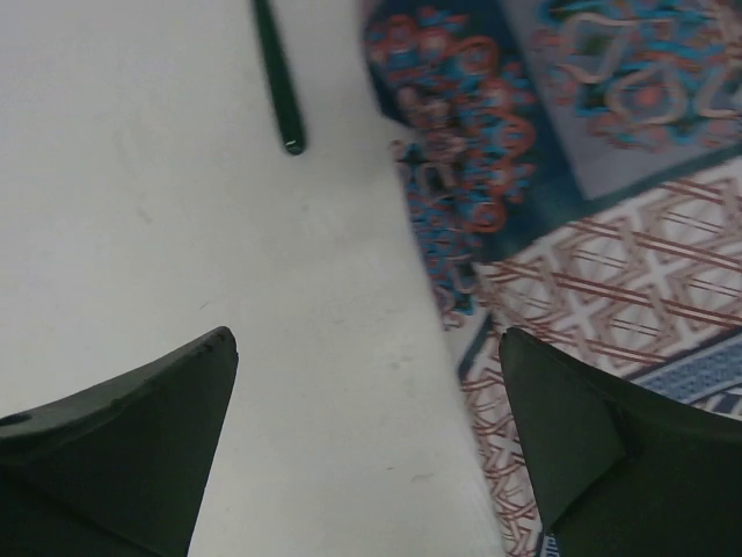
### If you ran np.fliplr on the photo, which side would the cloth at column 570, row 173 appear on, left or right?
left

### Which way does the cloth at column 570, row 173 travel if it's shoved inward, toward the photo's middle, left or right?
left

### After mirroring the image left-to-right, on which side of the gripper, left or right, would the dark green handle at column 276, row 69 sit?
right

